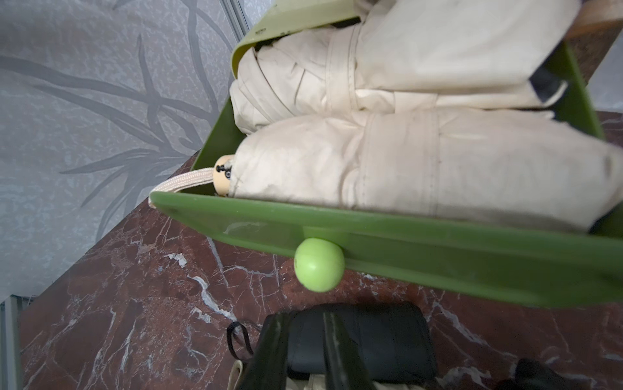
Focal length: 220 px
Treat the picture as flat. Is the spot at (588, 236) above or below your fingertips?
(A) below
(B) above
(B)
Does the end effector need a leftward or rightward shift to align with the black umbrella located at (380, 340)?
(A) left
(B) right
(B)
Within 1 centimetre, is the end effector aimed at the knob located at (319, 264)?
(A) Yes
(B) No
(B)
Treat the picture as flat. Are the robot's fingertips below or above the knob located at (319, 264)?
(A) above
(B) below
(B)
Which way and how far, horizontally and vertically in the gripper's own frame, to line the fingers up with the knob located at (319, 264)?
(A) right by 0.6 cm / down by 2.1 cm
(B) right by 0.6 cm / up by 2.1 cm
(B)
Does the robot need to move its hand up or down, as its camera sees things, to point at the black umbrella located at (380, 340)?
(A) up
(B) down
(B)
